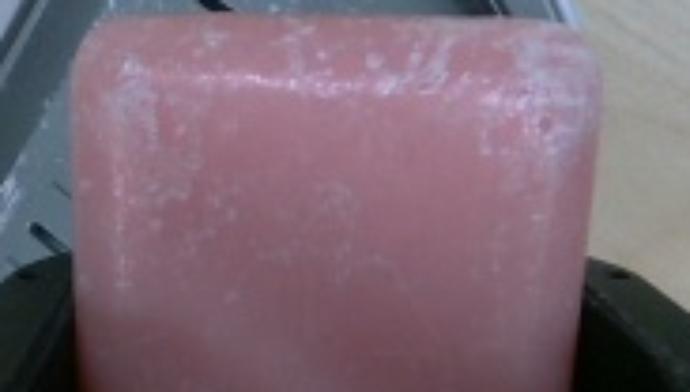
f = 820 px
Input: Locate an open grey soap dish with one point. Return JSON.
Output: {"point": [16, 126]}
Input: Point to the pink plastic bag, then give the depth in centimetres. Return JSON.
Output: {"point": null, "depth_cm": null}
